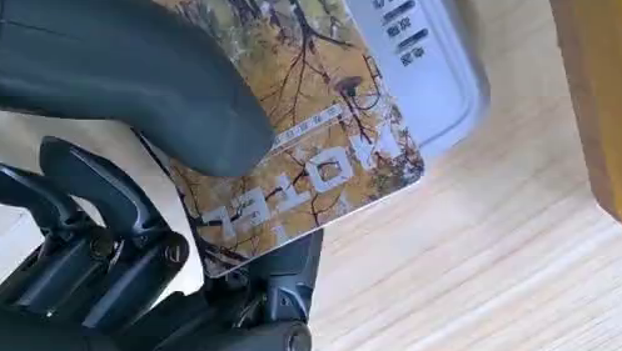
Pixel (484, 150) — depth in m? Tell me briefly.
Depth: 0.176 m.
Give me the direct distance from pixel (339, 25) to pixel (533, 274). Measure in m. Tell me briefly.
Roughly 0.131 m.
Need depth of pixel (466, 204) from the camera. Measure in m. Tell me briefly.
0.184 m from the camera.
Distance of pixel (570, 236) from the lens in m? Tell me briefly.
It's roughly 0.196 m from the lens.
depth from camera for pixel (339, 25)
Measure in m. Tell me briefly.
The camera is 0.117 m from pixel (339, 25).
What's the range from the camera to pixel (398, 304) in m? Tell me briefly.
It's 0.198 m away.
